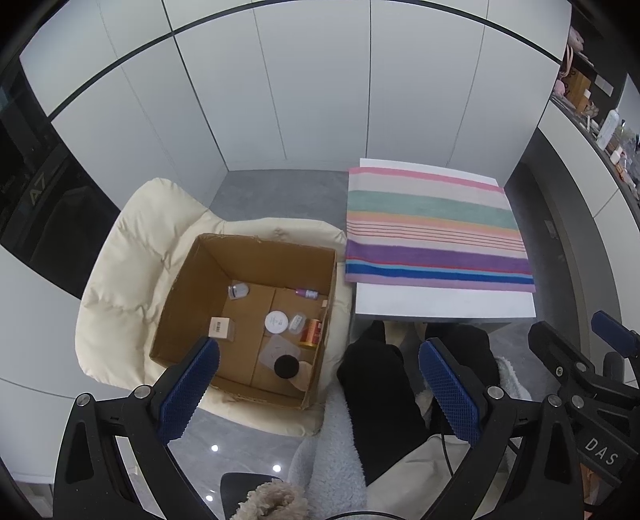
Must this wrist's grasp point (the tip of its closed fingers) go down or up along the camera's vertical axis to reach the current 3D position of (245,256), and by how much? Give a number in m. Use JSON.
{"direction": "up", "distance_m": 0.066}

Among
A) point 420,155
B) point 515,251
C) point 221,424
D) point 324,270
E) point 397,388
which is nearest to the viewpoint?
point 397,388

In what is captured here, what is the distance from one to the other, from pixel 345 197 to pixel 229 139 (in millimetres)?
781

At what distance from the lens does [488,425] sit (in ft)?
0.164

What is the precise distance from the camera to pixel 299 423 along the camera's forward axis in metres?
0.399

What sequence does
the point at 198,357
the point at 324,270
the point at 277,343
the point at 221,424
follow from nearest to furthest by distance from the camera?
the point at 198,357, the point at 324,270, the point at 277,343, the point at 221,424

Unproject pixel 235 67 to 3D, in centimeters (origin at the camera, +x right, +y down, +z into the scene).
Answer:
(-39.1, -96.3, 81.3)

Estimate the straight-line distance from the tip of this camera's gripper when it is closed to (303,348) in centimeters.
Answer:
44.1

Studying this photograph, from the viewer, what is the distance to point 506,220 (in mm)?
636

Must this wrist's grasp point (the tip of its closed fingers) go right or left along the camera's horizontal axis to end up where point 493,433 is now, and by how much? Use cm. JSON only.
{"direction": "right", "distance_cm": 5.2}

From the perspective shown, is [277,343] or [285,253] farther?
[277,343]

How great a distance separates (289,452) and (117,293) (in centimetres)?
83.1

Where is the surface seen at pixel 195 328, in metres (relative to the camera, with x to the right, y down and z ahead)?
(-0.287, 0.134, 0.514)

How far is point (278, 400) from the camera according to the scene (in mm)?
391

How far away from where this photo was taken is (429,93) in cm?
81.4

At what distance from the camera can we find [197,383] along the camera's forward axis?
8.6 cm

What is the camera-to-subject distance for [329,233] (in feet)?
1.935

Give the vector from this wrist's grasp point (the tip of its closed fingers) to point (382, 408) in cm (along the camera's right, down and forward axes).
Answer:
(11.1, 20.3, 23.7)

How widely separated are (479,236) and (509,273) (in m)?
0.145

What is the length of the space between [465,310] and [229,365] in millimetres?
601

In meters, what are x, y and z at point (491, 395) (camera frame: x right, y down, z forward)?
(0.062, 0.044, 0.063)

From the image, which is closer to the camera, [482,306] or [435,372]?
[435,372]

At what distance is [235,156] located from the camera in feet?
4.497

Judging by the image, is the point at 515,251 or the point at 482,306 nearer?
the point at 482,306

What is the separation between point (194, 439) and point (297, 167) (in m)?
1.563

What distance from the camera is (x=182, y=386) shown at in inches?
2.88

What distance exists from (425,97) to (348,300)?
98.1cm
